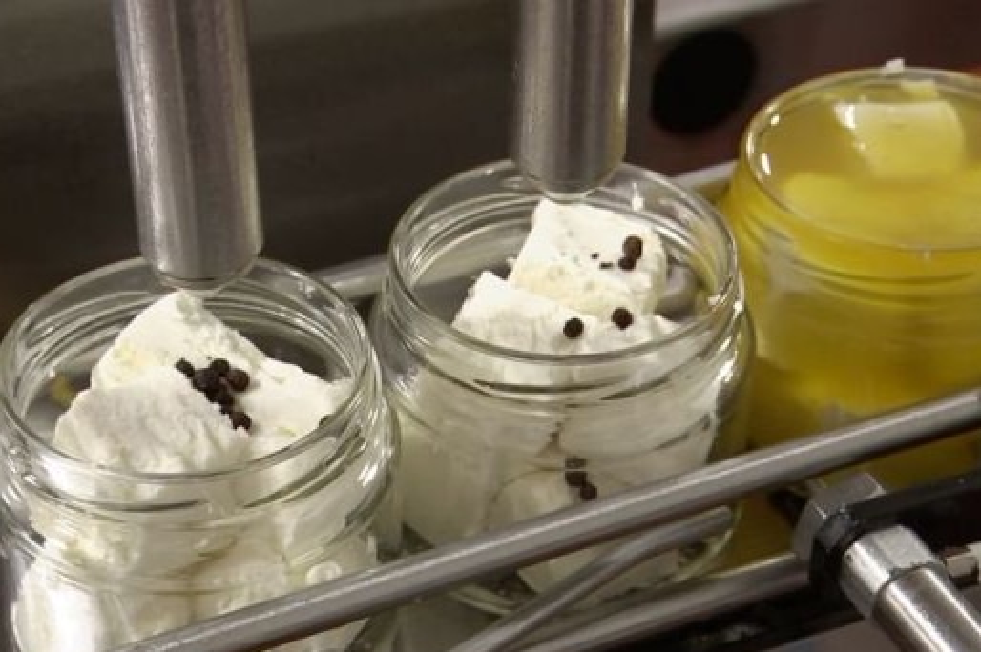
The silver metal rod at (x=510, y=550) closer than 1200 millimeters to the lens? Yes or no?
Yes
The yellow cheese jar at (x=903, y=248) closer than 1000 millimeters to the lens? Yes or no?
Yes
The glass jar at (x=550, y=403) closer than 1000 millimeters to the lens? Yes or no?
Yes
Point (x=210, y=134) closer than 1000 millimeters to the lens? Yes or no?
Yes
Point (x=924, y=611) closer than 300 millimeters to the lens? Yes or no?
No
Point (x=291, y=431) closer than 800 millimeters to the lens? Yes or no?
Yes
